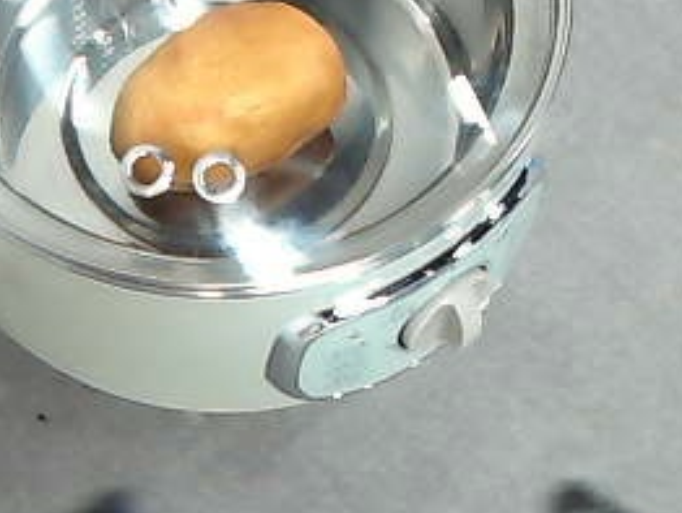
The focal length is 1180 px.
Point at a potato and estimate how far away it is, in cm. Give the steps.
Location: (251, 82)
Endpoints: (157, 144), (326, 32)
Apparent size = √((326 − 157)² + (144 − 32)²) = 203 px
True size ≈ 8.1 cm
Depth = focal length × true size ÷ apparent size = 1180 × 8.1 ÷ 203 = 47.1 cm
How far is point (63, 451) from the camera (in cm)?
47.6
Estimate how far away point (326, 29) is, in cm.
52.3
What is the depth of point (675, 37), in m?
0.577
